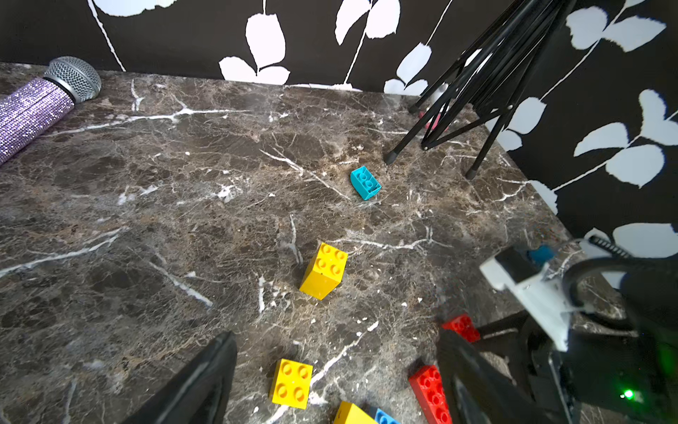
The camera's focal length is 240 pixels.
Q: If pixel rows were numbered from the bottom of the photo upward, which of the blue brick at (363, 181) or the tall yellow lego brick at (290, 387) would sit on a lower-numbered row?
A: the tall yellow lego brick
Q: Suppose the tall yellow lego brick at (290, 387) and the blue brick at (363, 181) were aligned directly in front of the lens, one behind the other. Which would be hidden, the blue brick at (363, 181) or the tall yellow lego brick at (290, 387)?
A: the blue brick
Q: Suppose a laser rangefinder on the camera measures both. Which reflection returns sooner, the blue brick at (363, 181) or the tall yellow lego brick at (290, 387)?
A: the tall yellow lego brick
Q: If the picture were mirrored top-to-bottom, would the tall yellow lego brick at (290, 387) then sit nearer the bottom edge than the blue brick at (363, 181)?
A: no
